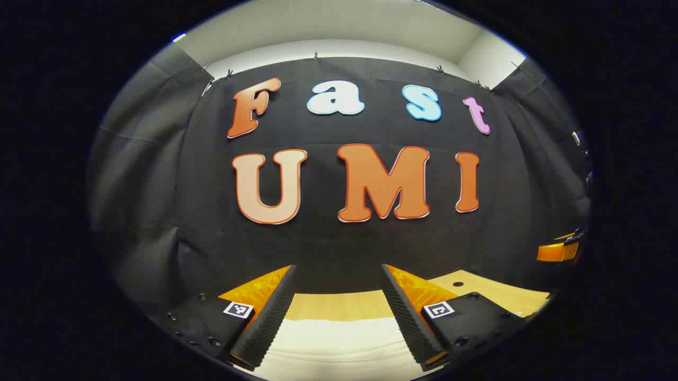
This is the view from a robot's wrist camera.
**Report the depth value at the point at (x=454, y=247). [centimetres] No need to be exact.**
64

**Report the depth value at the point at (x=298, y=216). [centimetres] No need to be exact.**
63

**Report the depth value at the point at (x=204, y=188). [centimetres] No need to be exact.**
58

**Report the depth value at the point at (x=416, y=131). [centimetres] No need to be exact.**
65

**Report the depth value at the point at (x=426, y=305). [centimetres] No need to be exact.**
7

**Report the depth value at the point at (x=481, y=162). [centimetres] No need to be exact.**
65

